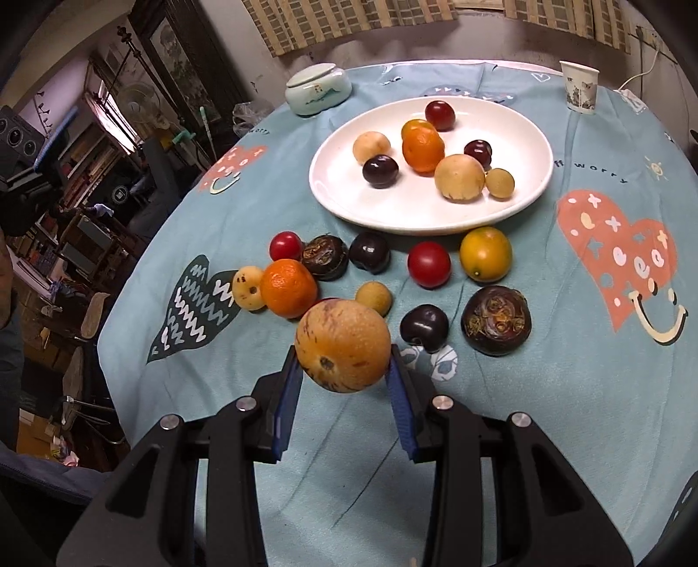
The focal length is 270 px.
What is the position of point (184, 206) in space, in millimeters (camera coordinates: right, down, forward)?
(-297, -144, 416)

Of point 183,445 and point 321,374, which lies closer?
point 183,445

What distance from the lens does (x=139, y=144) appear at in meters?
2.17

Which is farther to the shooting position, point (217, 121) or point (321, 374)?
point (217, 121)

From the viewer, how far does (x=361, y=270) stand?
0.716 feet

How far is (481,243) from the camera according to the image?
15.6 centimetres

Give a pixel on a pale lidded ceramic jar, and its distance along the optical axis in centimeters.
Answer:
(319,90), 39.6 centimeters

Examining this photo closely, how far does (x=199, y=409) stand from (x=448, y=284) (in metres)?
0.23

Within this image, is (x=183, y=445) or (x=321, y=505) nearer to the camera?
(x=183, y=445)

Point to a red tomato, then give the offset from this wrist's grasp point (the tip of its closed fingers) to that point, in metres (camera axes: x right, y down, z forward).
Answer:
(429, 264), offset (0.055, -0.050, 0.045)

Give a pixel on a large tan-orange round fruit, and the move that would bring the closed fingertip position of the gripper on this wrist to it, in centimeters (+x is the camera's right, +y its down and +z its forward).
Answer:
[343, 346], offset (-0.2, -1.4, -3.0)

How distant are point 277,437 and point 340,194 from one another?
23.7cm

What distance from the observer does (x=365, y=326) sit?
102 millimetres

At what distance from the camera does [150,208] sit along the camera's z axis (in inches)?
68.26

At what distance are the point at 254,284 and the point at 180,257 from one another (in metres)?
0.20

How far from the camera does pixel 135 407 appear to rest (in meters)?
0.22

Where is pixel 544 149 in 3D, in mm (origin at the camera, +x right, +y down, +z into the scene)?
(185, -126, 175)

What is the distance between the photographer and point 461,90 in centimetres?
33.8

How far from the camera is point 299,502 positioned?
0.13 metres

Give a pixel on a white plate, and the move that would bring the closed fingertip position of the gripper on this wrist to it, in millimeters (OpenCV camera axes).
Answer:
[515, 192], offset (146, -116, 59)

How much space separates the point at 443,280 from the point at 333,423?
12.1 cm

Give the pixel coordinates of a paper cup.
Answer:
(578, 87)

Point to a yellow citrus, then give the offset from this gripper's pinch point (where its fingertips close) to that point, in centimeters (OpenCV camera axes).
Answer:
(484, 254), offset (8.7, -5.6, 2.5)
